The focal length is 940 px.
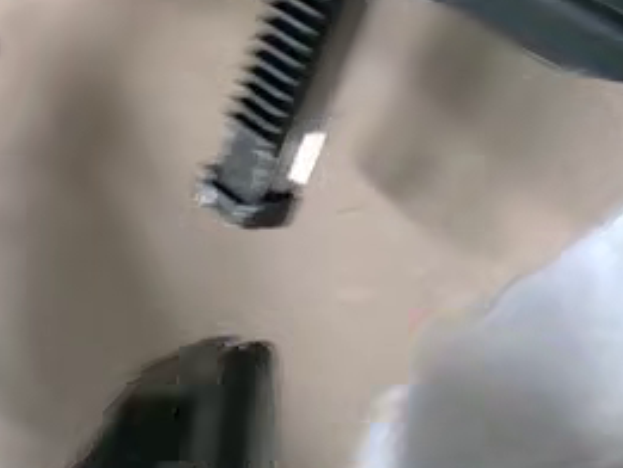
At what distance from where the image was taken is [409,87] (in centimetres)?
21.1

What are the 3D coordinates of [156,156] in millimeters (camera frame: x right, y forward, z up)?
(-42, 255, 21)

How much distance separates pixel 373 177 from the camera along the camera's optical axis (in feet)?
0.706

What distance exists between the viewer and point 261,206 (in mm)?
181

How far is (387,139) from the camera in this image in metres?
0.214

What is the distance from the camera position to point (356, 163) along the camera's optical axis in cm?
21.9

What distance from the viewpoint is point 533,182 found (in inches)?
7.42

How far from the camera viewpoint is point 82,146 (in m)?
0.275

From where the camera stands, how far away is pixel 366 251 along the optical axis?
0.215 m

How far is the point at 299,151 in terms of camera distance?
17.5 centimetres

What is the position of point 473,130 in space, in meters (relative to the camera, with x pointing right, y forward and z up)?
(0.035, 0.199, 0.022)
